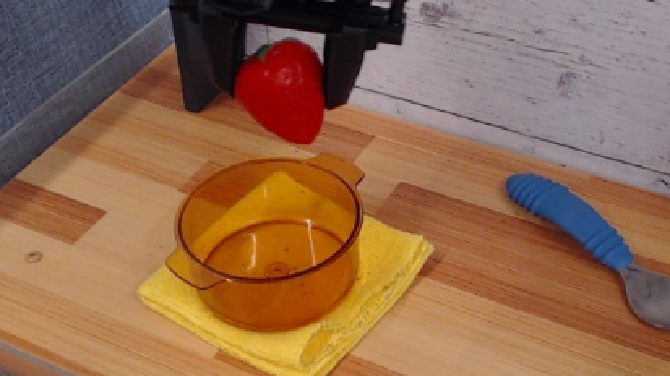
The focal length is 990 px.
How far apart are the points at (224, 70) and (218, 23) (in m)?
0.028
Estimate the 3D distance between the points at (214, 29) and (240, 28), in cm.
2.5
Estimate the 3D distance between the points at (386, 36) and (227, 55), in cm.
6.9
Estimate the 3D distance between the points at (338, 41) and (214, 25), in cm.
5.2
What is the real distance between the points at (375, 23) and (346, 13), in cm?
1.3
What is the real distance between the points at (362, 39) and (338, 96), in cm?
3.8
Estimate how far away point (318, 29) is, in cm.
42.2
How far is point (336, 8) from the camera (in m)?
0.419
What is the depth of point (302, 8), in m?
0.417
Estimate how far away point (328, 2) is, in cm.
42.1
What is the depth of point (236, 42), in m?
0.429
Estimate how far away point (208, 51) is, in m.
0.426
